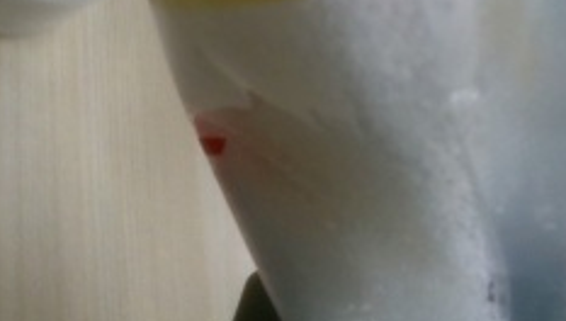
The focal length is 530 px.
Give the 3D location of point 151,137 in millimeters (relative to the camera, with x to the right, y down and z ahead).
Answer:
(-54, -10, 237)

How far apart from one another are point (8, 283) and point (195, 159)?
0.096m

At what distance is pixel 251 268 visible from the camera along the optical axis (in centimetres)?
26.8

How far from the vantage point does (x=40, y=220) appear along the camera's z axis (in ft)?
0.629

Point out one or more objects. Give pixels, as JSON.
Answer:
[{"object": "bag", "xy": [438, 207]}]

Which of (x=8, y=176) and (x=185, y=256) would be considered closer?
(x=8, y=176)

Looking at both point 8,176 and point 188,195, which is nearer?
point 8,176

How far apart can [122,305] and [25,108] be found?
7.8cm

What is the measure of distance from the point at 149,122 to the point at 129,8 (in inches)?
2.01

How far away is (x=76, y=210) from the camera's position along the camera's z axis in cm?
20.3

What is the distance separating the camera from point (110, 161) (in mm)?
219

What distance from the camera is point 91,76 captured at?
0.220 meters

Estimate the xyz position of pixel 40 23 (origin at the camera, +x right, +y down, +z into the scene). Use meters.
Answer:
(-0.081, -0.047, 0.195)

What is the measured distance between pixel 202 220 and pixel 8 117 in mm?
90

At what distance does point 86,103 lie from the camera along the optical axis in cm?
21.5

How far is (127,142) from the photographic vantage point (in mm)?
226

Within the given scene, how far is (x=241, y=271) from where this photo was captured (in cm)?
26.3
